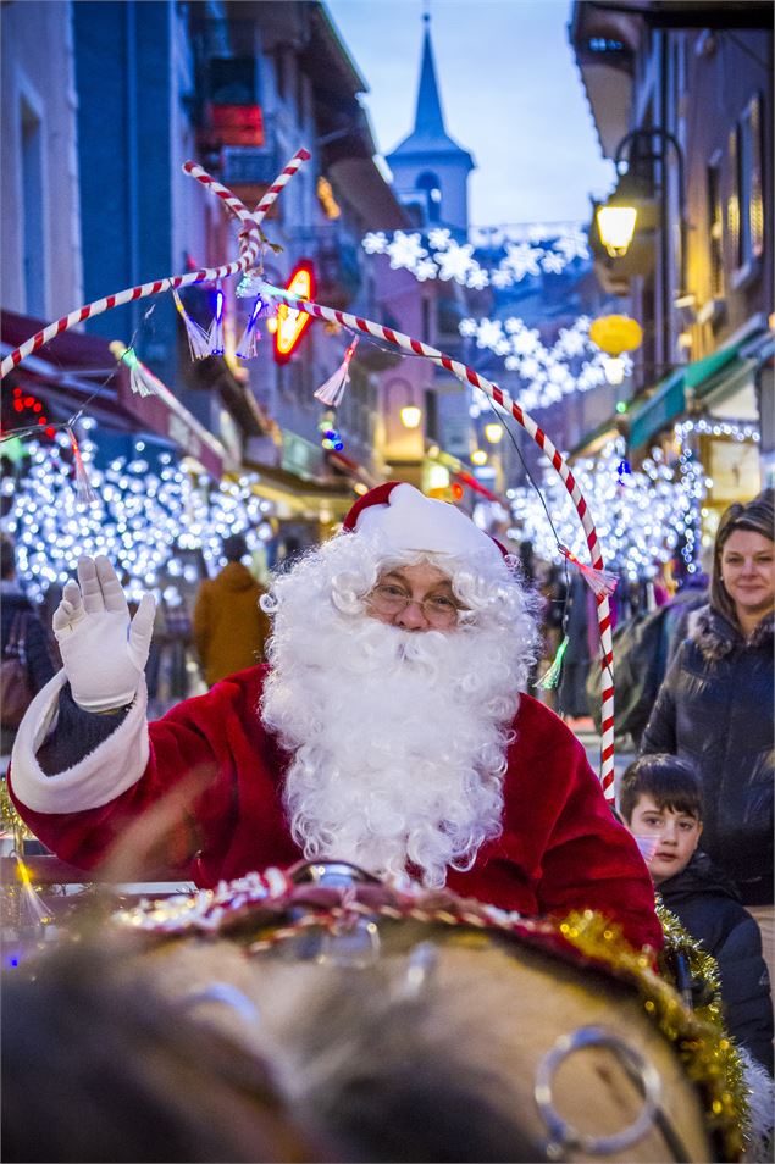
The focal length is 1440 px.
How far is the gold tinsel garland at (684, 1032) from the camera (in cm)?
214.5
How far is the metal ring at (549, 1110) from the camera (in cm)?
180.5
